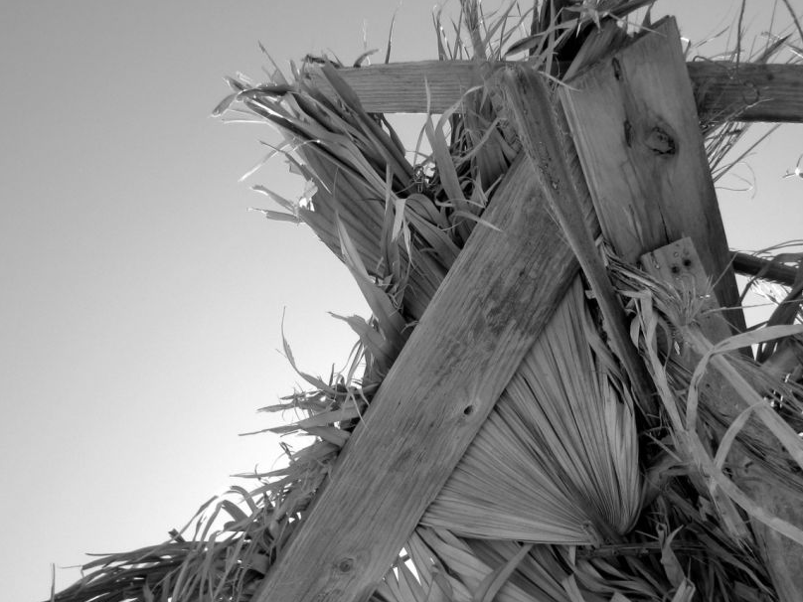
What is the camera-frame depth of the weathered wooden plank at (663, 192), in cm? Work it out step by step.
Opposite edges: (653, 25), (733, 330)
True span across the line of sight ≈ 18.9 cm
Apparent span = √((733 - 653)² + (330 - 25)²) = 315 px
Focal length ≈ 890 px
Distance = focal length · true span / apparent span = 890 · 18.9 / 315 = 53.4 cm
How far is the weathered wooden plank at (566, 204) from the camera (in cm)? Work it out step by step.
Opposite edges: (515, 63), (645, 415)
True span across the line of sight ≈ 22.1 cm
Apparent span = √((645 - 515)² + (415 - 63)²) = 375 px
Distance = focal length · true span / apparent span = 890 · 22.1 / 375 = 52.5 cm
